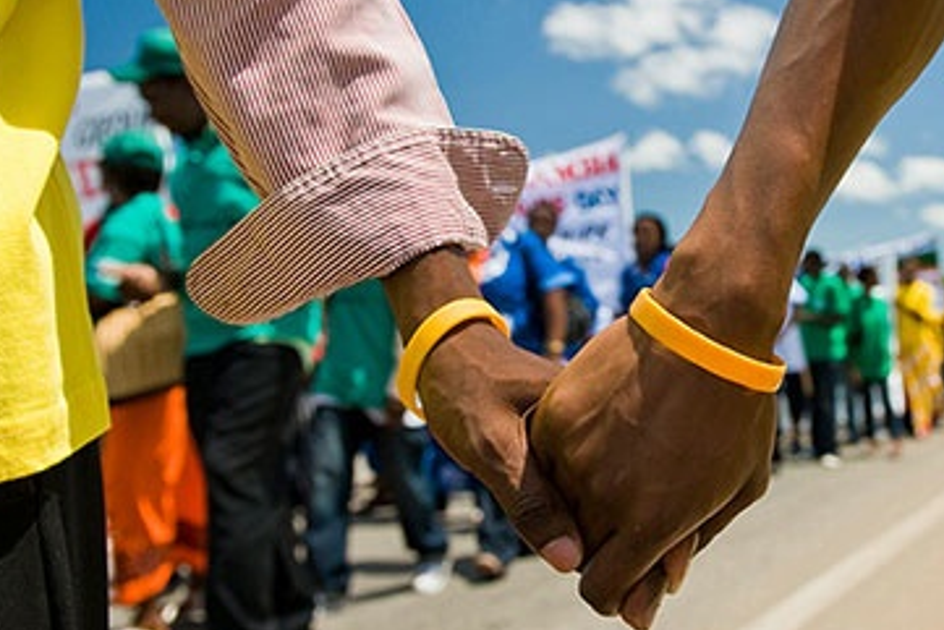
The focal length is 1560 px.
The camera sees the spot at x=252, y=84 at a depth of 69.2 inches.
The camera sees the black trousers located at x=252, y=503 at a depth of 166.8 inches.
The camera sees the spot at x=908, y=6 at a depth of 67.5 inches.
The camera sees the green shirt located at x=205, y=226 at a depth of 171.4 inches.
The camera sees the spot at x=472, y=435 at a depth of 66.9 inches.
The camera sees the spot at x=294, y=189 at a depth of 68.1 inches.
